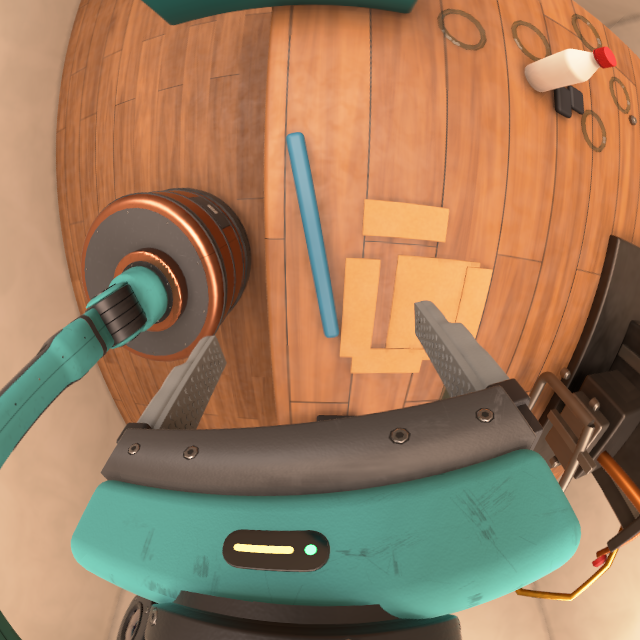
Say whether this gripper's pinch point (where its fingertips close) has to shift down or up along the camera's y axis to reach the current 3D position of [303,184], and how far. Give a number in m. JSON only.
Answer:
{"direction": "up", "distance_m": 0.179}

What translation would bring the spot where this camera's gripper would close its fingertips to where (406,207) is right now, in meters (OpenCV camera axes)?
(0.120, -0.161, 0.195)

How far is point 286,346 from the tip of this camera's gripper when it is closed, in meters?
0.306

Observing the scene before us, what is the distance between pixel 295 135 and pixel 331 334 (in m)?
0.285

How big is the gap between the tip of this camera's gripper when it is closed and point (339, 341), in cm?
29.8

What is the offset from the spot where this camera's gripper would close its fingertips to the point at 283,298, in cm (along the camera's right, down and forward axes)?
(-5.1, -4.0, 26.2)

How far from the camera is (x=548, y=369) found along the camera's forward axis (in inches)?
19.05

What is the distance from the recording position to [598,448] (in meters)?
0.320

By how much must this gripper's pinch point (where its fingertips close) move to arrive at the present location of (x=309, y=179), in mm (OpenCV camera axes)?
(-10, -185, 171)

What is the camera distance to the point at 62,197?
38.24 inches

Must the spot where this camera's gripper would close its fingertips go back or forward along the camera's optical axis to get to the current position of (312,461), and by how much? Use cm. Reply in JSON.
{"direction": "back", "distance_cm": 9.9}

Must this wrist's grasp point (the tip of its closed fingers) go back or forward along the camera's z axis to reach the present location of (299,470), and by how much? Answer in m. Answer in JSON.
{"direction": "back", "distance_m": 0.100}

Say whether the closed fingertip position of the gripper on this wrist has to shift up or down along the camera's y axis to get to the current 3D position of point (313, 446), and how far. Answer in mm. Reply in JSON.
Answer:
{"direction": "down", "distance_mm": 20}

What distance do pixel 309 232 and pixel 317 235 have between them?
11mm

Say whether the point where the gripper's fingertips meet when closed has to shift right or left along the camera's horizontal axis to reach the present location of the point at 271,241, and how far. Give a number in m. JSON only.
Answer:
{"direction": "left", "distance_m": 0.065}

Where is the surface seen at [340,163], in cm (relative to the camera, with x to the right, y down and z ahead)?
(2.7, -20.5, 32.8)

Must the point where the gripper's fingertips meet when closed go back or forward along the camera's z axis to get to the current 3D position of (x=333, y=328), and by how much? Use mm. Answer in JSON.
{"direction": "forward", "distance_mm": 264}

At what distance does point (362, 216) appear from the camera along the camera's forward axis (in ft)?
1.180

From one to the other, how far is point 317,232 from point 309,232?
1.0 cm

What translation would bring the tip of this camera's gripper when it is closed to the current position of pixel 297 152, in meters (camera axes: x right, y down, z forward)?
(-0.025, -0.217, 0.153)
